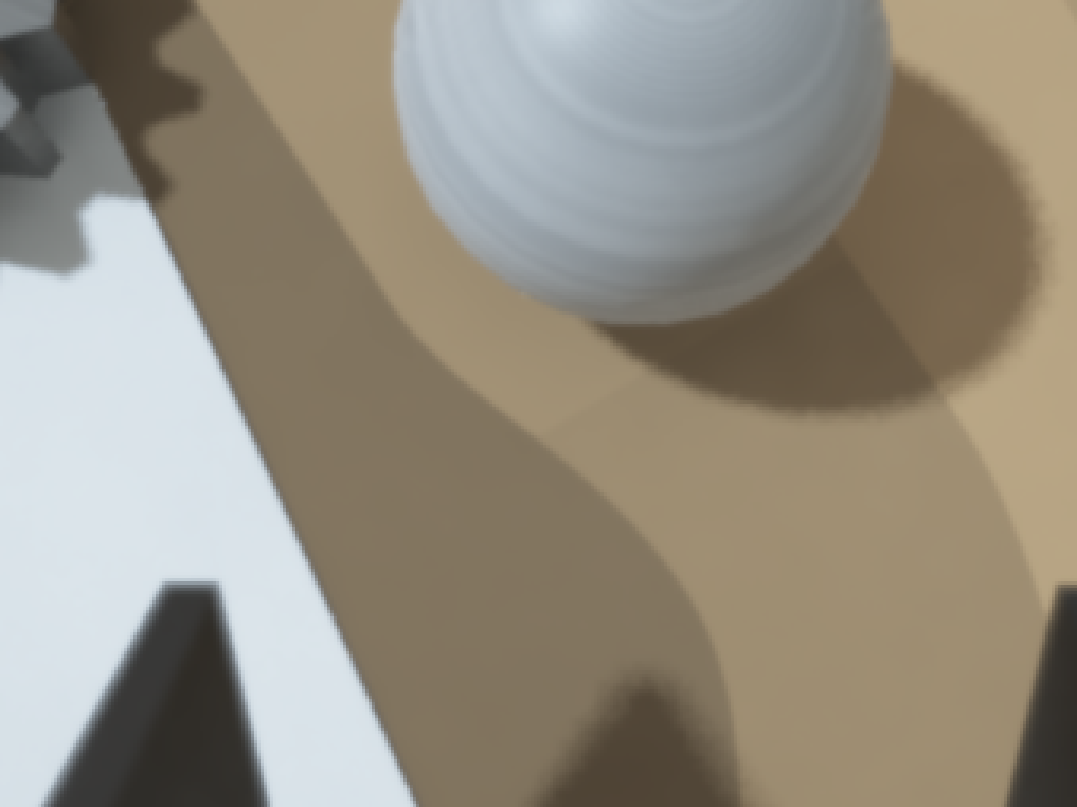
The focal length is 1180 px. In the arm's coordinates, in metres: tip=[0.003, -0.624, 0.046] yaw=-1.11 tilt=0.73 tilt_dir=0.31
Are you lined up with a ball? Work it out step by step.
Ball: at (643, 65)
Where the gripper would land if lowered straight down: (583, 674)
Offset right in the picture ≈ -0.001 m
Offset up in the picture ≈ 0.043 m
Picture right, in the arm's axes = (cos(yaw), sin(yaw)) = (cos(-1.11), sin(-1.11)) = (0.445, -0.896)
Picture up, in the arm's axes = (-sin(yaw), cos(yaw)) = (0.896, 0.445)
Move = offset right × picture right + offset up × picture up = -0.001 × (0.445, -0.896) + 0.043 × (0.896, 0.445) = (0.038, 0.020) m
New position = tip + move = (0.003, -0.624) + (0.038, 0.020) = (0.041, -0.604) m
Length of the move = √(0.038² + 0.020²) = 0.043 m
Lined up (within 0.02 m)? 0.043 ≥ 0.02, so no
